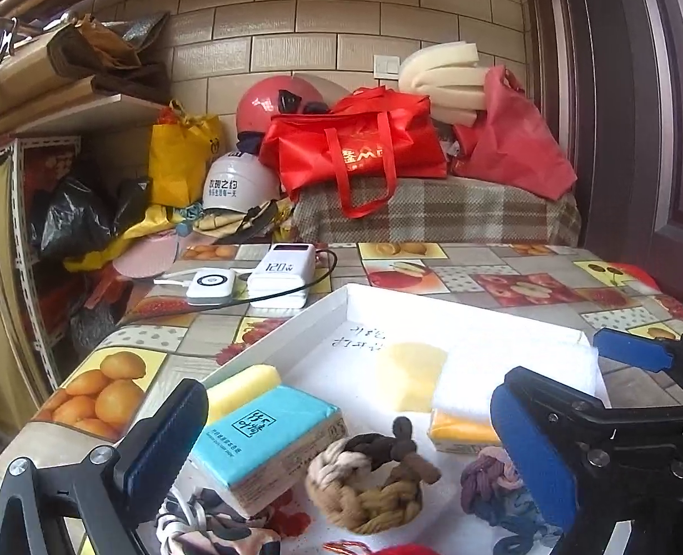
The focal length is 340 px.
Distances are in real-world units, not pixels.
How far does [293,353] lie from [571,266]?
1.829 ft

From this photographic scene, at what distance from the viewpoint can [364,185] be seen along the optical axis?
2.370 ft

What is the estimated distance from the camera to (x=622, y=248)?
764mm

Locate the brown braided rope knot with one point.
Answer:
(372, 484)

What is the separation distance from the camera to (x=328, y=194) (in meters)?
0.75

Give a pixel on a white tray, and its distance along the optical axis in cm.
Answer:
[297,325], 28.8 cm

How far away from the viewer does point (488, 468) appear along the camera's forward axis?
0.14 m

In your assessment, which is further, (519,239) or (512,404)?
(519,239)

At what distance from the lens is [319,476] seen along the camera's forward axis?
0.13 metres

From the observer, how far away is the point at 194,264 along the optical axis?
1.730 ft

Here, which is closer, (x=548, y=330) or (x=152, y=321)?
(x=548, y=330)

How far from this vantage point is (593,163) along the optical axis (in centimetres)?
70.3

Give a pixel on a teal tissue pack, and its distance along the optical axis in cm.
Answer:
[264, 436], 14.4 cm

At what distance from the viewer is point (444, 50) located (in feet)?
2.29

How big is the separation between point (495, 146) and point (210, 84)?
0.87 metres

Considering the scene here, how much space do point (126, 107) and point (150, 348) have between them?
2.170ft

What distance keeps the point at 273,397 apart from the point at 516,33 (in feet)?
4.49

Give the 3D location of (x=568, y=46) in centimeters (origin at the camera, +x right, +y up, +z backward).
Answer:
(65.7, 69.1, -66.5)

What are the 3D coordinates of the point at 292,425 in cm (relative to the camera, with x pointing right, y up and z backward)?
(-2.4, -7.0, -15.1)

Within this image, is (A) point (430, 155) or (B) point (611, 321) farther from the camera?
(A) point (430, 155)

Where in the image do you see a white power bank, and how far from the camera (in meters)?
(280, 275), 0.395 meters
